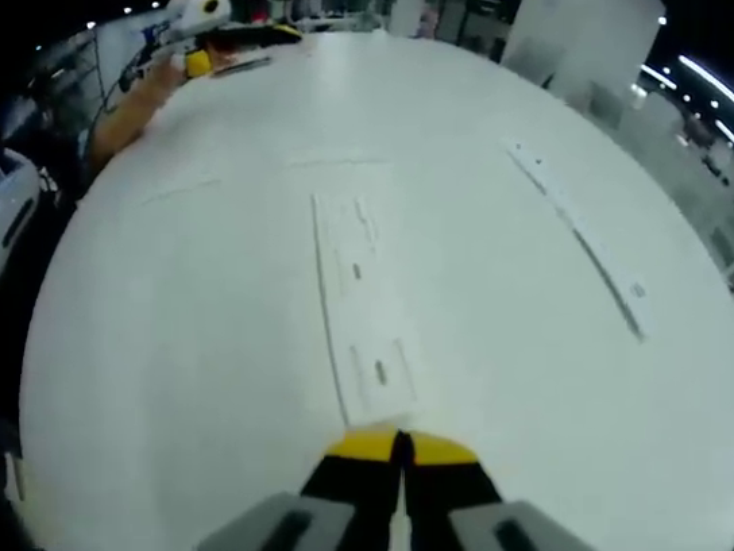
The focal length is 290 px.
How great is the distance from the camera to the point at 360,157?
0.251m

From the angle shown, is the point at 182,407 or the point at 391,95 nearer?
the point at 182,407

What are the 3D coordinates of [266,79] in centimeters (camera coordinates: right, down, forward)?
(-20.8, -38.7, 43.6)

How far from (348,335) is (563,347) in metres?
0.136

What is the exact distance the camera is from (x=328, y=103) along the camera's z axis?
1.111 ft

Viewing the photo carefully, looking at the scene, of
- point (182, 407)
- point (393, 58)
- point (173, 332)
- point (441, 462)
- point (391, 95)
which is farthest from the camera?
point (393, 58)

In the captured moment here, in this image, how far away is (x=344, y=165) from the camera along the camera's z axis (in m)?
0.241

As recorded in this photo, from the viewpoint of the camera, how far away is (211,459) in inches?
4.06

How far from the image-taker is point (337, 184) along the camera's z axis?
22.3 centimetres

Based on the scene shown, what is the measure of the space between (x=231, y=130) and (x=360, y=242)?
0.827ft

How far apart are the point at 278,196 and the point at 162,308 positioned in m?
0.121

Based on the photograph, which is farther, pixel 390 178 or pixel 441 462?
pixel 390 178

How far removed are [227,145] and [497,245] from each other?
29.1 centimetres

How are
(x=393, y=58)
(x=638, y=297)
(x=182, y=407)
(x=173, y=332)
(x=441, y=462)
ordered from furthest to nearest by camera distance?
1. (x=393, y=58)
2. (x=638, y=297)
3. (x=173, y=332)
4. (x=182, y=407)
5. (x=441, y=462)

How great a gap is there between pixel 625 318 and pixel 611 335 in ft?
0.109

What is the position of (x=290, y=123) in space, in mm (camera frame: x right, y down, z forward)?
(-94, -181, 296)

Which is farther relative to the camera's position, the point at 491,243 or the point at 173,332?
the point at 491,243

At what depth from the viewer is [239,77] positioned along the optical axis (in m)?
0.462

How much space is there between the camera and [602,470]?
0.310ft

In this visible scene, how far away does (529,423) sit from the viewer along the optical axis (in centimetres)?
11.9

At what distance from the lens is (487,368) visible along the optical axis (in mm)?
139

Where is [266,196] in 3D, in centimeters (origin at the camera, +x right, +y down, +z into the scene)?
(-8.1, -6.3, 21.2)

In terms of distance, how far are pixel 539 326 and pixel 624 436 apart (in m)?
0.106
